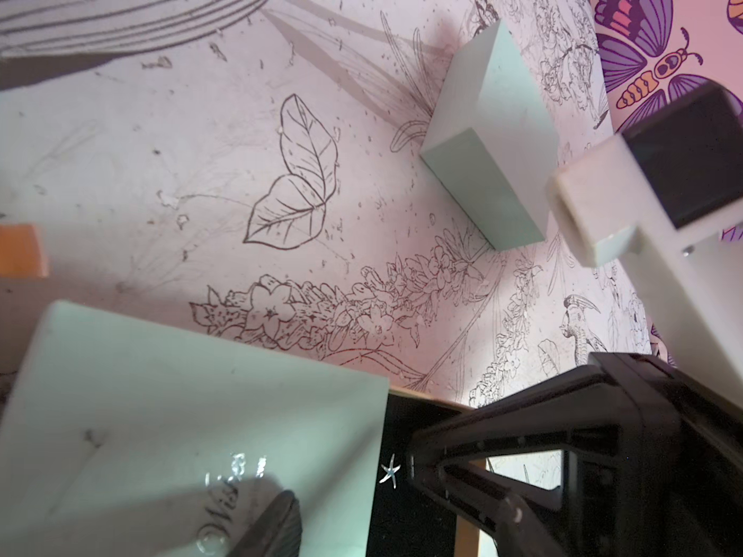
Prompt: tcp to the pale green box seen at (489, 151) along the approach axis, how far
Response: about 5.6 in

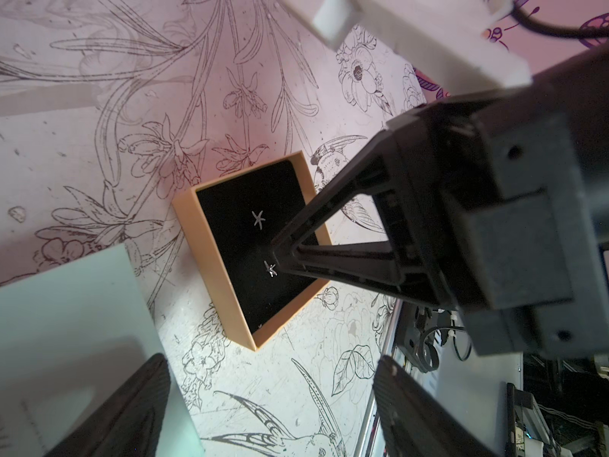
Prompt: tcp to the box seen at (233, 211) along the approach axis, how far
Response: about 2.9 in

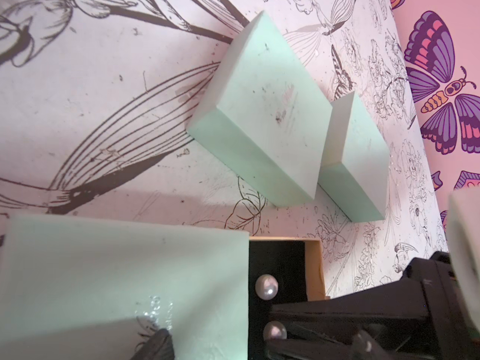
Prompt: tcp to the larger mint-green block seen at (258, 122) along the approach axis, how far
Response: about 3.6 in

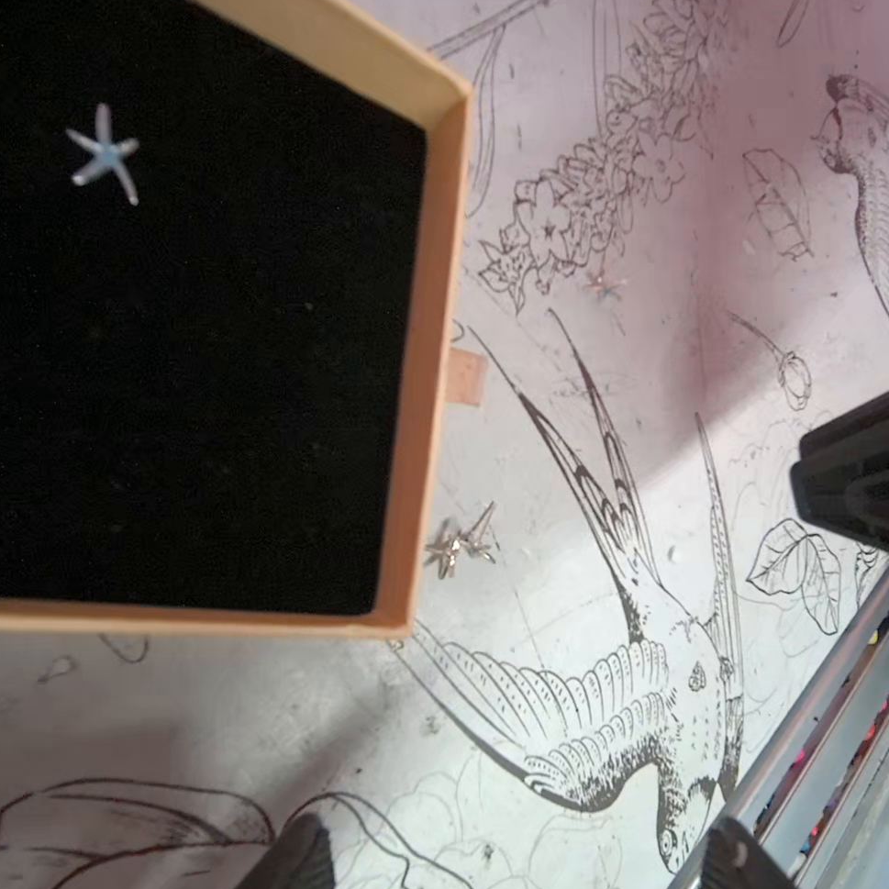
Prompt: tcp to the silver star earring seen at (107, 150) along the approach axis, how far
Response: about 1.2 in

